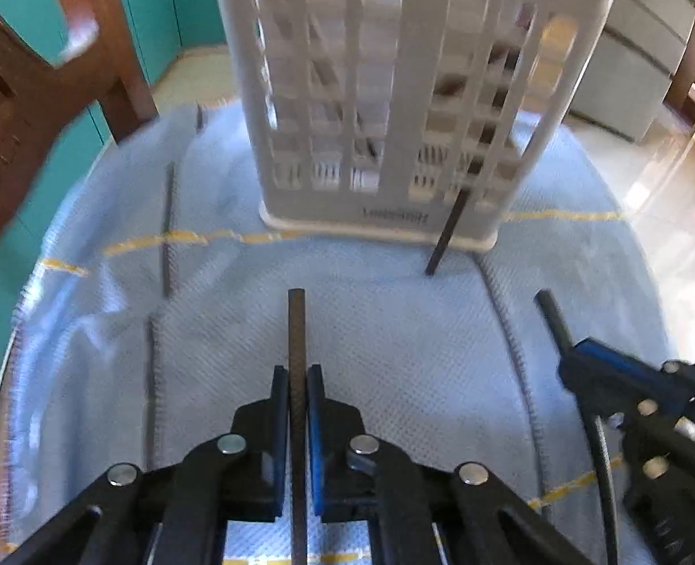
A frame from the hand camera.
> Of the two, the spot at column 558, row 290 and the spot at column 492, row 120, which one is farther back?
The spot at column 558, row 290
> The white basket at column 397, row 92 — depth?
0.125 meters
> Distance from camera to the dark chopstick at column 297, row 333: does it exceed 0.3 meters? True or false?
False
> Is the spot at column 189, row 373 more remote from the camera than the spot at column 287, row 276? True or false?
False
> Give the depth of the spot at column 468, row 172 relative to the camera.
0.159 meters
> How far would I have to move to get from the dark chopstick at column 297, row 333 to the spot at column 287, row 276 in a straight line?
0.041 meters
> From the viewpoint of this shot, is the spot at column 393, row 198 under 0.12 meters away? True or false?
False
